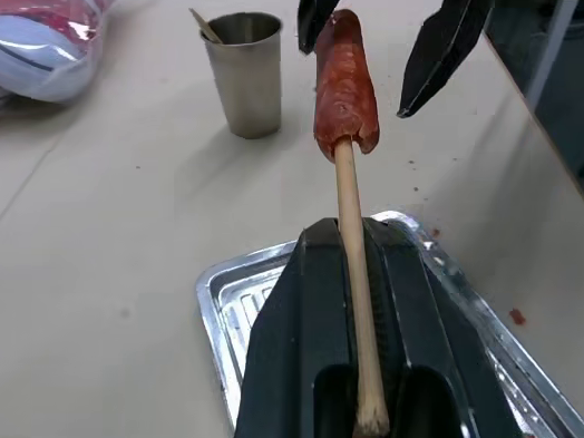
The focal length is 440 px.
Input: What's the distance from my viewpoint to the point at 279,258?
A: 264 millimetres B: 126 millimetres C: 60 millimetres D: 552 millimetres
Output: A
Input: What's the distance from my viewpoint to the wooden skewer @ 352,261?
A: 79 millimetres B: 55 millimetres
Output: A
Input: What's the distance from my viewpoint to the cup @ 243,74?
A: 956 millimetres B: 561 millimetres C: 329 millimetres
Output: C
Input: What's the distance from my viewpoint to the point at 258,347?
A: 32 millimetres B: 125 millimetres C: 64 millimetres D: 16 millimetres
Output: C
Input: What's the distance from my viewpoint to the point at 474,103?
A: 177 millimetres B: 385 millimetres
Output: B
